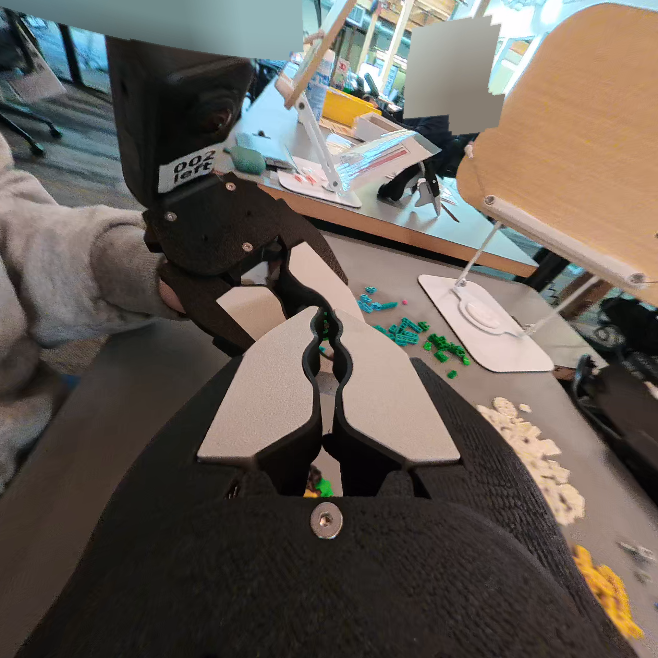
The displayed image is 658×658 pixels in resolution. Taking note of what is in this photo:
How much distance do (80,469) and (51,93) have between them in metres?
3.146

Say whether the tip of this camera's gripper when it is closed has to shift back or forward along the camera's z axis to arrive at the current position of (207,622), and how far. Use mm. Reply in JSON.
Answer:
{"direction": "back", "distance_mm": 106}

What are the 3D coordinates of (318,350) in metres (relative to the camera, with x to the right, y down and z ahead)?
(-0.004, 0.008, 0.105)

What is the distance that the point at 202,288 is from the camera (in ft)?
0.479

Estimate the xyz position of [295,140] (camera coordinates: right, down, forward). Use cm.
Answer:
(-9.6, -54.2, 79.3)

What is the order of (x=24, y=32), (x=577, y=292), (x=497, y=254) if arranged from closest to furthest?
(x=577, y=292)
(x=497, y=254)
(x=24, y=32)

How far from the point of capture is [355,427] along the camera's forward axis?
0.235 ft

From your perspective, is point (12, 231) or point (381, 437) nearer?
point (381, 437)

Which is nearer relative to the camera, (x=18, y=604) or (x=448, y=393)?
(x=448, y=393)

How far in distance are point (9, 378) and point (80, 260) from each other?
9.5 centimetres

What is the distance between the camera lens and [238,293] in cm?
15.1

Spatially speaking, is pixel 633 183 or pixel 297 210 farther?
pixel 297 210

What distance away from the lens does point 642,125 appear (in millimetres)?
312

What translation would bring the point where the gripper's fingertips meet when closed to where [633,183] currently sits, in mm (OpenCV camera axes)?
(355, -160, 176)

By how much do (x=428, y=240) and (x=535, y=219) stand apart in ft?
0.745

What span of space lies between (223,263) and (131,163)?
58mm

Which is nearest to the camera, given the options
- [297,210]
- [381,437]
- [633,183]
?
[381,437]

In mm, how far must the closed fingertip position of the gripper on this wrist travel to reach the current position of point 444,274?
501

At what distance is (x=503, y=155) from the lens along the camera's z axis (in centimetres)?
38.4

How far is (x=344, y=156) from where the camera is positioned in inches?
27.42

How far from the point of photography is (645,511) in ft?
0.969

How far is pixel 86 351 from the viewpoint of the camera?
1.004 metres

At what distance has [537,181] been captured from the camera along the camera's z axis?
0.367m

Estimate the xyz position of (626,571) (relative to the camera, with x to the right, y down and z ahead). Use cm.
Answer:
(26.2, 21.3, 24.3)

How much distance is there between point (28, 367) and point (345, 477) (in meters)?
0.262

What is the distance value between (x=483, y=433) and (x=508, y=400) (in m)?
0.351

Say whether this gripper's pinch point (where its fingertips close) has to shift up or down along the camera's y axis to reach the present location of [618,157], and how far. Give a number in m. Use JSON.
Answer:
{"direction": "up", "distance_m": 0.193}
